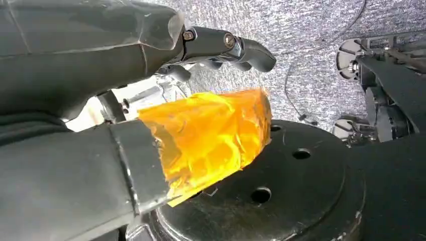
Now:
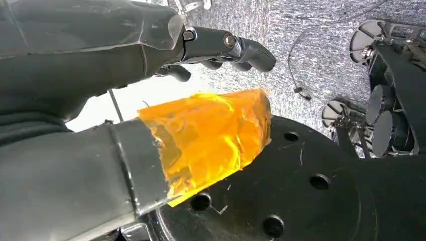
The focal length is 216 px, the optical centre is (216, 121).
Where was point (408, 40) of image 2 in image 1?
[386, 48]
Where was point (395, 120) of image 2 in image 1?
[391, 112]
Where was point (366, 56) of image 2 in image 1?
[354, 71]
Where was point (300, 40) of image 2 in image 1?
[291, 72]
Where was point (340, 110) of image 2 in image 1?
[349, 127]
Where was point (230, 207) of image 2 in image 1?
[220, 190]
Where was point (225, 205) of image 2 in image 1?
[216, 189]
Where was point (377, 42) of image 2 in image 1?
[359, 56]
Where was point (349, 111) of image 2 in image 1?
[358, 126]
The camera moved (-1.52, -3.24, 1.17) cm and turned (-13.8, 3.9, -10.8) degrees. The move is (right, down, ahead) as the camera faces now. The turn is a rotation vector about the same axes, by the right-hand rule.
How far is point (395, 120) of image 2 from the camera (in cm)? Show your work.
Match in image 1: (391, 112)
Lens distortion: small
Corrected for the turn = (391, 112) rotated by (13.8, -3.9, 10.8) degrees = (375, 92)
Disparity in y = 92 - 120 = -28 px
Pixels from centre = 92 - 121 = -29 px
Depth = (focal length · move down - pixels from centre · move ahead) / disparity = (216 · (-3.24) - (-29) · 1.17) / (-28) = (-699.84 - (-33.93)) / (-28) = -665.91 / (-28) = 23.8 cm
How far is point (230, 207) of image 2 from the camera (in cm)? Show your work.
Match in image 1: (220, 190)
Lens distortion: small
Corrected for the turn = (220, 190) rotated by (13.8, -3.9, 10.8) degrees = (198, 134)
Disparity in y = 134 - 207 = -73 px
Pixels from centre = 134 - 121 = 13 px
Depth = (focal length · move down - pixels from centre · move ahead) / disparity = (216 · (-3.24) - 13 · 1.17) / (-73) = (-699.84 - 15.21) / (-73) = -715.05 / (-73) = 9.8 cm
